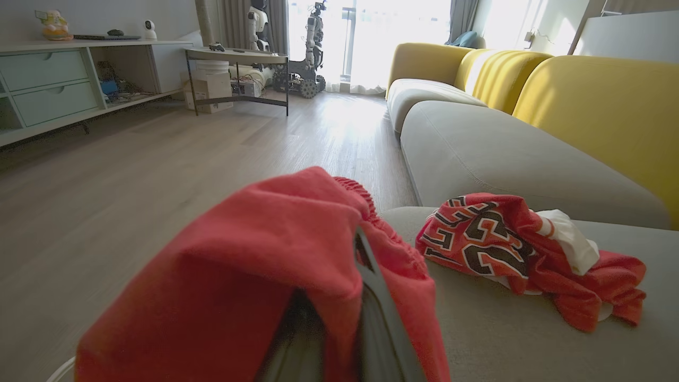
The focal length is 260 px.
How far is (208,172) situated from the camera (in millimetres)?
1312

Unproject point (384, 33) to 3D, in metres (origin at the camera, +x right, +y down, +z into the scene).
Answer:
(0.630, -2.116, 3.520)

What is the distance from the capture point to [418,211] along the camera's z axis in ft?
1.583

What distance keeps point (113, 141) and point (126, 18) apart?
1.138m

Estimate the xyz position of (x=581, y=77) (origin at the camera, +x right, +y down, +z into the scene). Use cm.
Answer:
(102.3, -47.8, 107.2)

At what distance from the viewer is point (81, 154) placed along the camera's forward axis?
138.2 centimetres

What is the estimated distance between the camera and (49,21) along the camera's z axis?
1.351m

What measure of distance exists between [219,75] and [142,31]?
0.716m

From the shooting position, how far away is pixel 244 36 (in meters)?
3.333

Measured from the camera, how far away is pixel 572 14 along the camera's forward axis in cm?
160.1

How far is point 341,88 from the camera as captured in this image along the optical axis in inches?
150.48

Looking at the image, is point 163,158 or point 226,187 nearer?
point 226,187

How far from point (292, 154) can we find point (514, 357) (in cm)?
147.9

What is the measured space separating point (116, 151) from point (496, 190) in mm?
1829

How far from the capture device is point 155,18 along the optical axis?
2.237 m

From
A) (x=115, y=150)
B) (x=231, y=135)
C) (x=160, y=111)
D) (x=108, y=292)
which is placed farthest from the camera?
(x=160, y=111)

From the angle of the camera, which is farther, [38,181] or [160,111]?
[160,111]

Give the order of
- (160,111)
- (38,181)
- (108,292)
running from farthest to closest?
1. (160,111)
2. (38,181)
3. (108,292)

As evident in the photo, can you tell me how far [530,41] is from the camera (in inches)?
78.91

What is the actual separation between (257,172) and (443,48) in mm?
2274

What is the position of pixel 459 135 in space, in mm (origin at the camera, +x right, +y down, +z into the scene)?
(429, -197, 934)

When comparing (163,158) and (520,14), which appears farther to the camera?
(520,14)

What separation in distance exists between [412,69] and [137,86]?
242.0 cm
